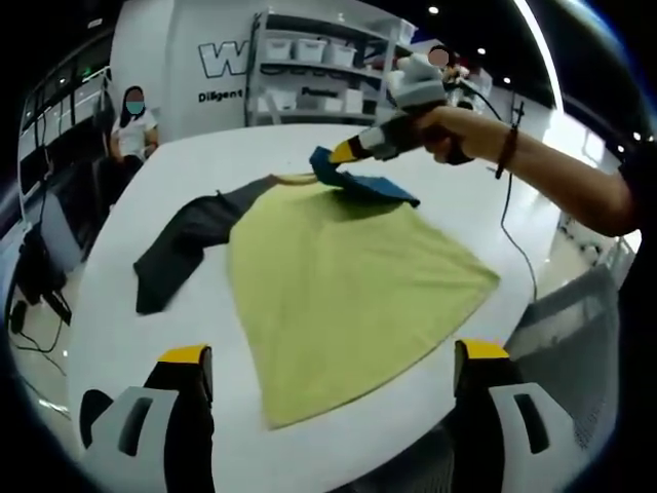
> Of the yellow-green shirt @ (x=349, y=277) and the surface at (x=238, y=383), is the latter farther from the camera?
Nope.
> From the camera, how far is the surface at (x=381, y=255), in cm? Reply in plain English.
The camera sees the surface at (x=381, y=255) at a depth of 29.7 cm.
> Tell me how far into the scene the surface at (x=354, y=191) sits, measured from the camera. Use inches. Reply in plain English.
The distance between the lens and the surface at (x=354, y=191) is 15.6 in.
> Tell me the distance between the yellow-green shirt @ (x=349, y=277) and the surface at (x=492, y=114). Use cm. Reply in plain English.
The actual distance between the yellow-green shirt @ (x=349, y=277) and the surface at (x=492, y=114) is close to 573.7 cm.
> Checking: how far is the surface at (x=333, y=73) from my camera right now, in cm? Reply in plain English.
The surface at (x=333, y=73) appears at a camera distance of 222.3 cm.
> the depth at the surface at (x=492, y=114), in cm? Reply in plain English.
The camera is separated from the surface at (x=492, y=114) by 335.8 cm.
